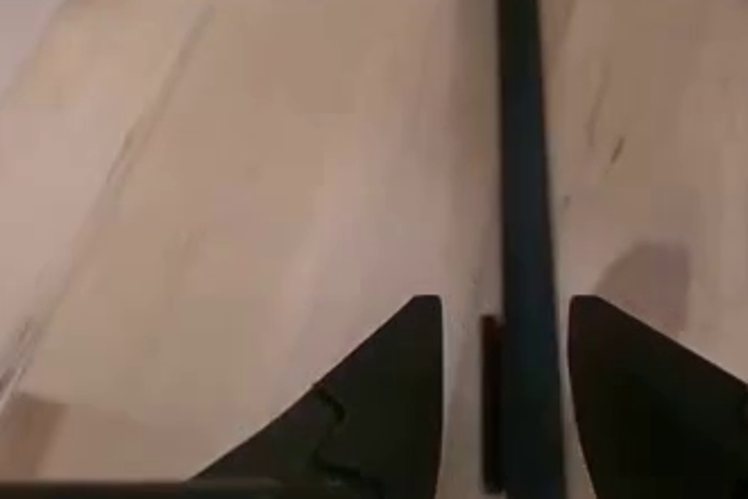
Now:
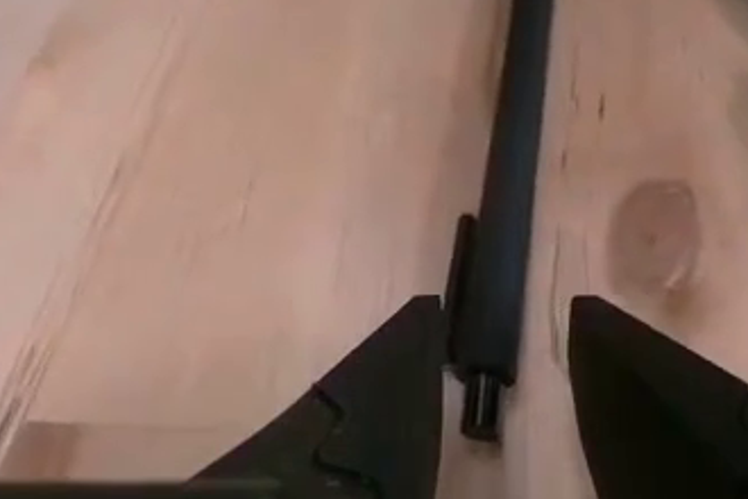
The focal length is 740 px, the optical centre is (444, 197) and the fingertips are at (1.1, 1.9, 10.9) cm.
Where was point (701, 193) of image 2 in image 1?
[698, 266]
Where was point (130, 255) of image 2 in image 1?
[132, 230]
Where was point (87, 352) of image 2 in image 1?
[79, 328]
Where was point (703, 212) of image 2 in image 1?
[696, 287]
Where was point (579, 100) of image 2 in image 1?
[594, 139]
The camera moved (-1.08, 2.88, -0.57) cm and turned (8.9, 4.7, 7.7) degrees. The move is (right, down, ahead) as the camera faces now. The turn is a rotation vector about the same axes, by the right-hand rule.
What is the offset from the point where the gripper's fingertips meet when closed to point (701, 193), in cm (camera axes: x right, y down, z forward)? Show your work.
Match in image 1: (698, 266)
Lens distortion: small
Corrected for the turn = (698, 266) rotated by (-8.9, -4.7, -7.7) degrees = (652, 350)
Shift in y = 350 − 193 = 157 px
Pixels from centre = 350 − 197 = 153 px
Depth = (focal length × move down − pixels from centre × move ahead) / shift = (740 × 2.88 − 153 × (-0.57)) / 157 = (2131.2 − (-87.21)) / 157 = 2218.41 / 157 = 14.1 cm
Right of the camera = (x − centre x) × depth / focal length = (701 − 444) × 14.1 / 740 = 4.9 cm
Down from the camera = (y − centre y) × depth / focal length = (193 − 197) × 14.1 / 740 = -0.1 cm
From the fingertips = (right, down, depth) − fingertips = (4.9, -0.1, 14.1) − (1.1, 1.9, 10.9) = (3.8, -2.0, 3.2) cm
Would closing now pinch that exact spot? no
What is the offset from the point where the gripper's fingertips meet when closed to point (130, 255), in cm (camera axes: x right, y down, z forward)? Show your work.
Match in image 1: (132, 230)
Lens distortion: small
Corrected for the turn = (132, 230) rotated by (-8.9, -4.7, -7.7) degrees = (65, 399)
Shift in y = 399 − 255 = 144 px
Pixels from centre = 399 − 197 = 202 px
Depth = (focal length × move down − pixels from centre × move ahead) / shift = (740 × 2.88 − 202 × (-0.57)) / 144 = (2131.2 − (-115.14)) / 144 = 2246.34 / 144 = 15.6 cm
Right of the camera = (x − centre x) × depth / focal length = (130 − 444) × 15.6 / 740 = -6.6 cm
Down from the camera = (y − centre y) × depth / focal length = (255 − 197) × 15.6 / 740 = 1.2 cm
From the fingertips = (right, down, depth) − fingertips = (-6.6, 1.2, 15.6) − (1.1, 1.9, 10.9) = (-7.7, -0.7, 4.7) cm
Would closing now pinch that exact spot? no
